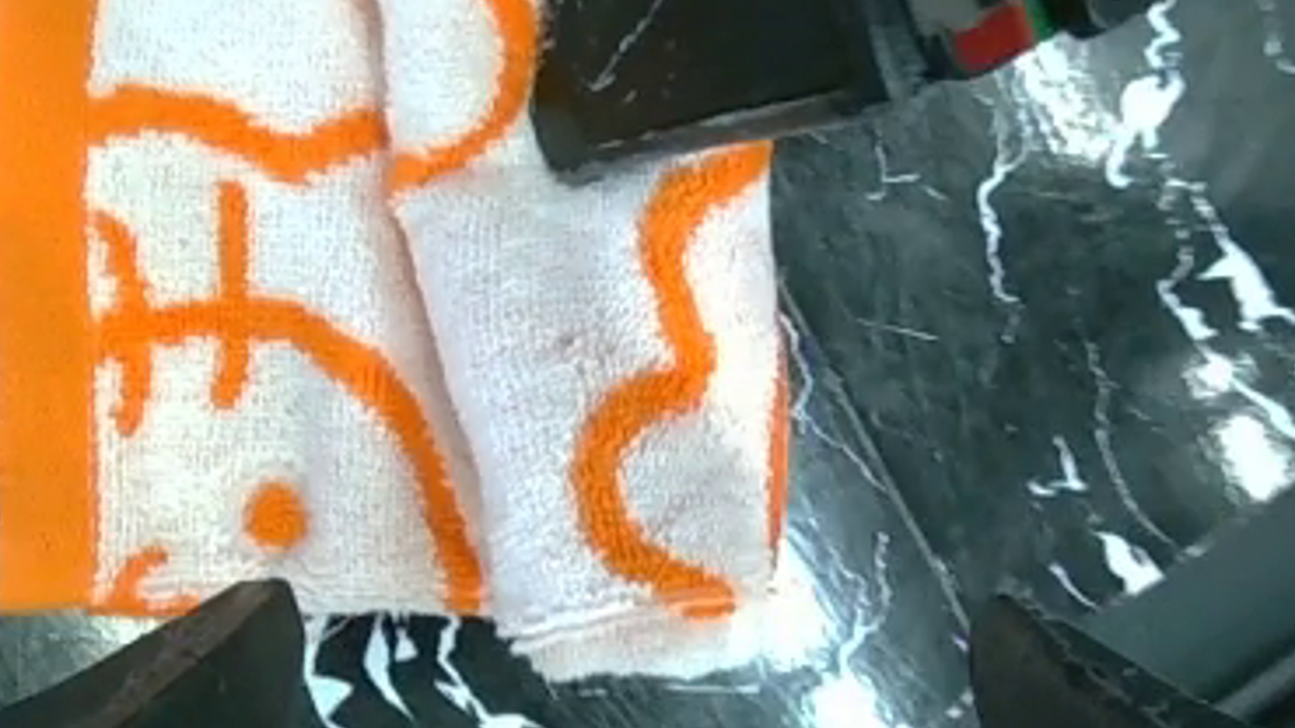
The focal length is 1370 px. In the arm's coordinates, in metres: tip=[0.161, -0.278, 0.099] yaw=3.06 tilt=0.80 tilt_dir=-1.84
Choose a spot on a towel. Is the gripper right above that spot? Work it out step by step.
Towel: pixel (292, 323)
Going straight down, the gripper lands at: (580, 572)
Offset right in the picture: about -0.041 m
Offset up in the picture: about 0.035 m
Picture right, in the arm's axes = (cos(yaw), sin(yaw)) = (cos(3.06), sin(3.06)) = (-0.997, 0.082)
Picture up, in the arm's axes = (-sin(yaw), cos(yaw)) = (-0.082, -0.997)
Move = offset right * picture right + offset up * picture up = -0.041 * (-0.997, 0.082) + 0.035 * (-0.082, -0.997) = (0.038, -0.038) m
New position = tip + move = (0.161, -0.278) + (0.038, -0.038) = (0.199, -0.316) m
Length of the move = sqrt(0.038^2 + (-0.038)^2) = 0.054 m
Lined up (within 0.02 m)? 0.054 >= 0.02, so no
